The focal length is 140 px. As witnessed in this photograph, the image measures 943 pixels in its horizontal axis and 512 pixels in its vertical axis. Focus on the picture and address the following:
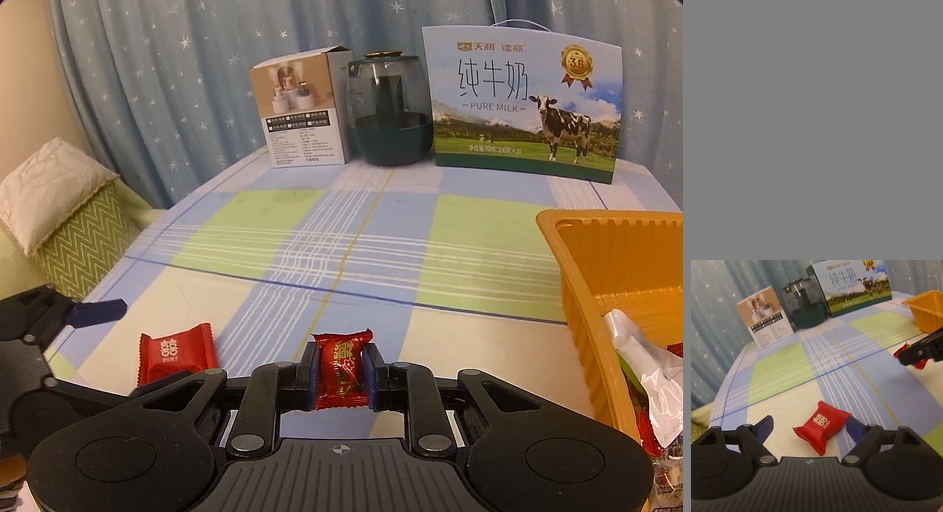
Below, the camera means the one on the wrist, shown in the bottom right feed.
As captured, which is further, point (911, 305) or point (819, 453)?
point (911, 305)

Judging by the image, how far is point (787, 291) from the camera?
0.38m

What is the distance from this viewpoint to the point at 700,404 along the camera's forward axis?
2.707 ft

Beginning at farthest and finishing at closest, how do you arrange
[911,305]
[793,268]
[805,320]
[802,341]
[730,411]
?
[793,268] → [805,320] → [802,341] → [730,411] → [911,305]

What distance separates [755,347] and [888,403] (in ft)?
1.66

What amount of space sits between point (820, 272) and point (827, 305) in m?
0.12

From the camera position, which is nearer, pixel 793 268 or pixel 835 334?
pixel 835 334

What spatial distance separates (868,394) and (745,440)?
17.3 cm

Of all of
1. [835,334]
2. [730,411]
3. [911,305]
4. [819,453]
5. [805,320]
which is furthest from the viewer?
[805,320]

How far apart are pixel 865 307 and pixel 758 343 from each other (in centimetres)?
40.2

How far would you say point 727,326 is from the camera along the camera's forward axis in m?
0.58

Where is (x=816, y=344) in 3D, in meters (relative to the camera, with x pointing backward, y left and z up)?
(-0.353, 0.001, 0.104)

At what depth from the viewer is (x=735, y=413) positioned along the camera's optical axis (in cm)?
26.8

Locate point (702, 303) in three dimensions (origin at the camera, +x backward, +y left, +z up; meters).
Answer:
(-0.455, 0.560, 0.406)

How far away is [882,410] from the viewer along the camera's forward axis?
174 millimetres

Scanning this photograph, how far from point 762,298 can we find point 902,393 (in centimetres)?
44.6

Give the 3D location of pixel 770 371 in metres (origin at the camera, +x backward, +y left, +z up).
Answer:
(-0.335, 0.112, 0.034)

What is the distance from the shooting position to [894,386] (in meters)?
0.19

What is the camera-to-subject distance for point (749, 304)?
368 millimetres

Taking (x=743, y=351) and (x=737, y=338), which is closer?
(x=743, y=351)

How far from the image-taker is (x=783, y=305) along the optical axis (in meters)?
0.42

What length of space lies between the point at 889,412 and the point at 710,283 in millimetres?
817

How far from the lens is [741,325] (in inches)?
23.50
